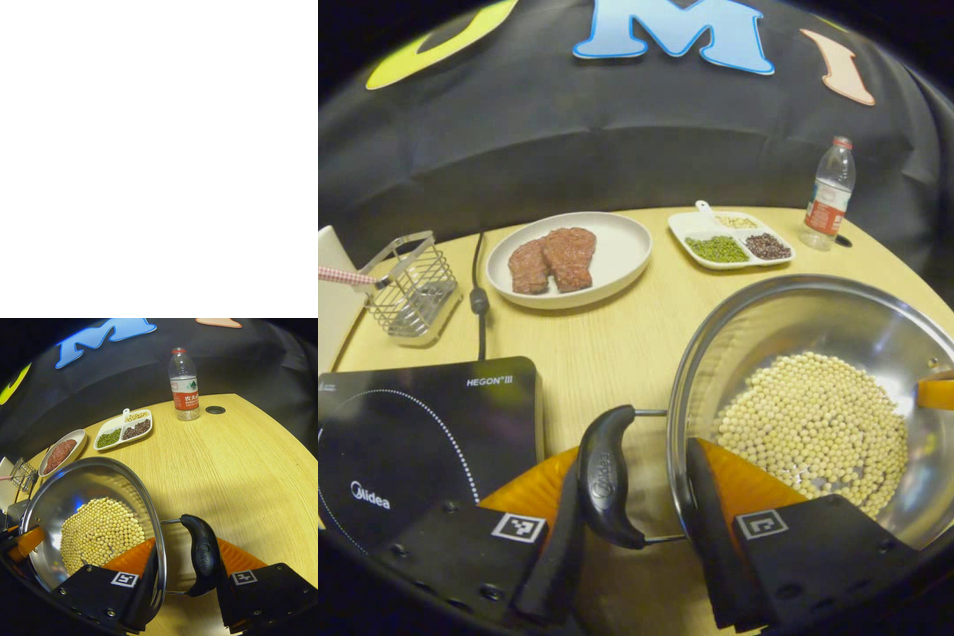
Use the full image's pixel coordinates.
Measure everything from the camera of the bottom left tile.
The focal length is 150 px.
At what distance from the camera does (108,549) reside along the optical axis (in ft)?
0.546

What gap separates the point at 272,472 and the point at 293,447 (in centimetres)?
11.2

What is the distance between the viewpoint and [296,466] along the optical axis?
0.535 ft

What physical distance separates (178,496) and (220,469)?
0.083 meters

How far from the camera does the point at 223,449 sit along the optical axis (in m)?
0.233

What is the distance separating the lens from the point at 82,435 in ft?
1.339

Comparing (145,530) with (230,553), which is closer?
(230,553)

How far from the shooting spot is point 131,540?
168mm

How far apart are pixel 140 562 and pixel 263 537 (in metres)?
0.147

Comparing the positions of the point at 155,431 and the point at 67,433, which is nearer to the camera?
the point at 155,431

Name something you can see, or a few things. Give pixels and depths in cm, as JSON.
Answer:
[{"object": "pale wooden table", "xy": [252, 463], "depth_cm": 19.6}]

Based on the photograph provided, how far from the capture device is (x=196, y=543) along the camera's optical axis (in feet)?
0.337

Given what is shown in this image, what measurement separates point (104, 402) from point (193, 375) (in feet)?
1.071

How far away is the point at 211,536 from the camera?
0.105 metres

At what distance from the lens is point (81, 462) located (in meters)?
0.199

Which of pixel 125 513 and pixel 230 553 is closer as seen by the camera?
pixel 230 553

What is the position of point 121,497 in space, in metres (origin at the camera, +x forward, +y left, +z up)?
(0.201, 0.056, -0.034)

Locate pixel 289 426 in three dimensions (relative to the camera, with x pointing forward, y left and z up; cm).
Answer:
(37.8, -55.0, 26.3)
